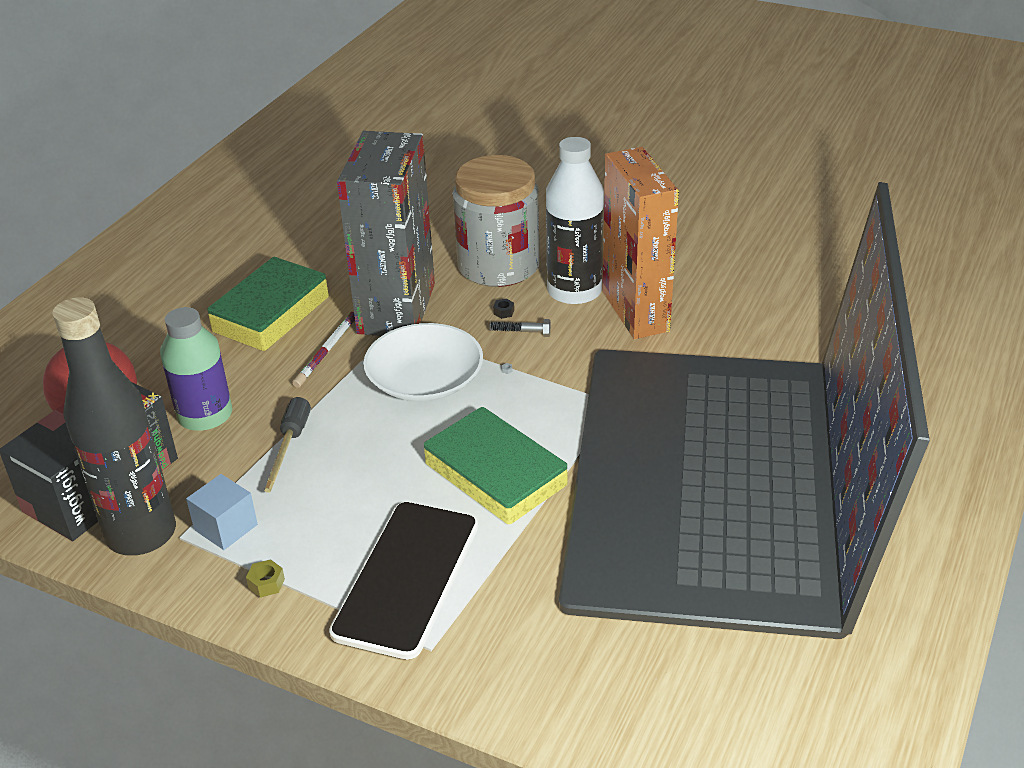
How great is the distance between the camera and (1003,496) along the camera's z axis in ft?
3.588

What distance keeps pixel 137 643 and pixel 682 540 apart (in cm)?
131.8

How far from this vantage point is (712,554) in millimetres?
1034

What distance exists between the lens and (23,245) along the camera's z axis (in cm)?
302.2

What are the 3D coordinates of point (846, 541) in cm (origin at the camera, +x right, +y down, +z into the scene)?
(26.0, 12.2, 100.0)

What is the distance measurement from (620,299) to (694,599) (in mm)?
384

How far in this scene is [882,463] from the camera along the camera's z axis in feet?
3.035

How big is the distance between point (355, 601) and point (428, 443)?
17.2cm

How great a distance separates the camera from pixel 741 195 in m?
1.479

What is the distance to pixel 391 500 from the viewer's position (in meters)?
1.107

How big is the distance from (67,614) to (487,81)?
114.1cm

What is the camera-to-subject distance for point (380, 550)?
105.1 cm

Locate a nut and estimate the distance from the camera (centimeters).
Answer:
(503, 308), 130.5 centimeters

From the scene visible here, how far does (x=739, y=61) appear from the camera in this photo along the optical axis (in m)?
1.744

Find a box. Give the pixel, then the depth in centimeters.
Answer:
(639,241), 120.2 centimeters

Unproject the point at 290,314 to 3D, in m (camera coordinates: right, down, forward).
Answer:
(-0.222, -0.070, 1.293)

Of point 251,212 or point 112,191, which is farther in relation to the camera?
point 112,191

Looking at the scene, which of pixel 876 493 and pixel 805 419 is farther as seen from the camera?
pixel 805 419

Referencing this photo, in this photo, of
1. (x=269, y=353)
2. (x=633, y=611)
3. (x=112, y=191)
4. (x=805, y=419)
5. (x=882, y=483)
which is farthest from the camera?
(x=112, y=191)
